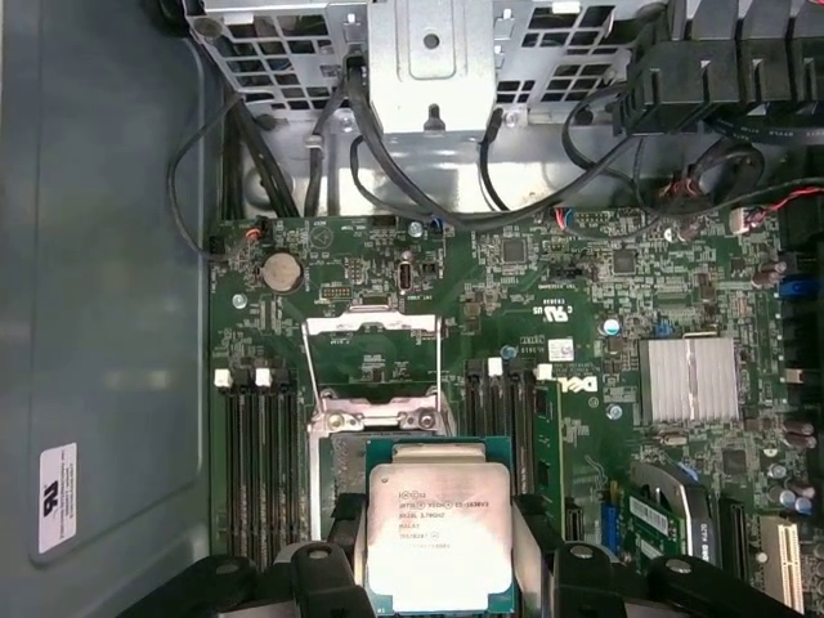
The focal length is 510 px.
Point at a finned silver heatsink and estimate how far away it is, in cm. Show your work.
Location: (688, 374)
Opposite edges: (641, 382), (736, 378)
Size in pixels = sqrt((736 - 641)^2 + (382 - 378)^2) = 95 px
True size: about 4.7 cm
Depth = focal length * true size / size in pixels = 510 * 4.7 / 95 = 25.2 cm
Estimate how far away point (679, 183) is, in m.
0.262
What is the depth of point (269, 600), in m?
0.098
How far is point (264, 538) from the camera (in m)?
0.260
